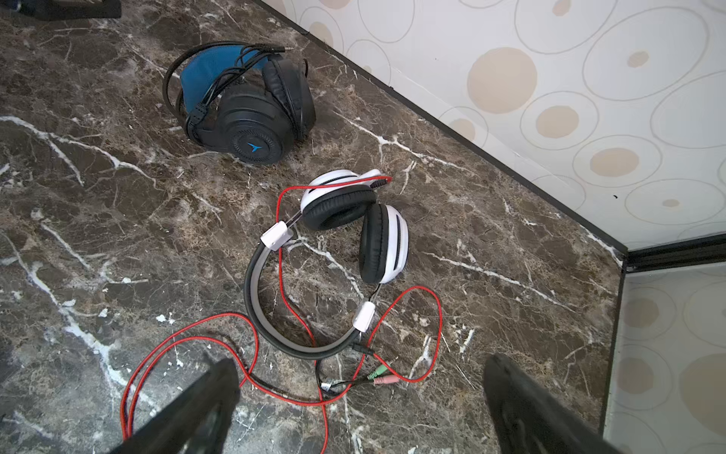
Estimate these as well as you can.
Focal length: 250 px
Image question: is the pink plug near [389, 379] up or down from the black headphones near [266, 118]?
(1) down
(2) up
1
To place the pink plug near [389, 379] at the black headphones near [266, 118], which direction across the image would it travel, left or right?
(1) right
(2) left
2
